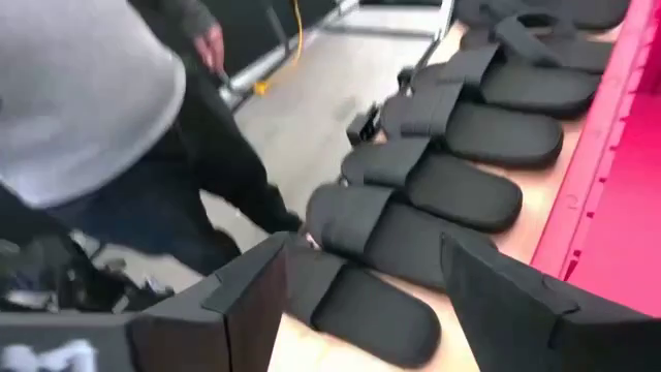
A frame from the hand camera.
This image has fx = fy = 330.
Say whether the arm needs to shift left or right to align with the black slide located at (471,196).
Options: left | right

right

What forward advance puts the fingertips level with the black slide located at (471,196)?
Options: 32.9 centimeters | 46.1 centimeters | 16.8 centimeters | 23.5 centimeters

32.9 centimeters

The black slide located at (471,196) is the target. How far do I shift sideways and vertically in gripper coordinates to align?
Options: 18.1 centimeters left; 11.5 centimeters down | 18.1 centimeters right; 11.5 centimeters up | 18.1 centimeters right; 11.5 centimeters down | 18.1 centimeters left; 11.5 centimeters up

18.1 centimeters right; 11.5 centimeters down

